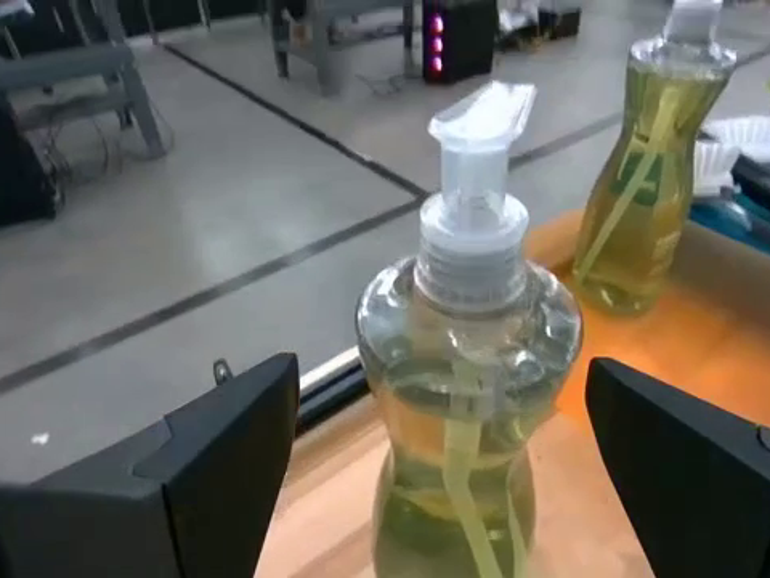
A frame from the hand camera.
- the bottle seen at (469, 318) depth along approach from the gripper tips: 0.8 in
